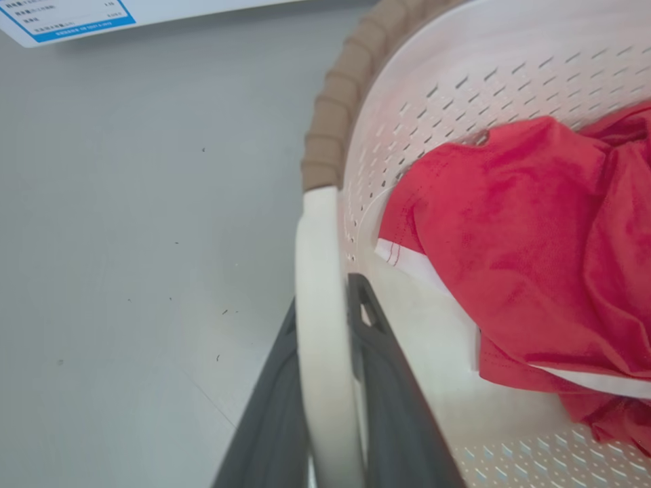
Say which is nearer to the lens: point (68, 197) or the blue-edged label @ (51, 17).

the blue-edged label @ (51, 17)

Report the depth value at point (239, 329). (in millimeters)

260 mm

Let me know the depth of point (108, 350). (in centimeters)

26.2 cm

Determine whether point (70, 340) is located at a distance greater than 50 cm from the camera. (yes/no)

no

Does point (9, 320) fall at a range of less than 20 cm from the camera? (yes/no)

no

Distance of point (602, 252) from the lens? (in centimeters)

18.7 cm

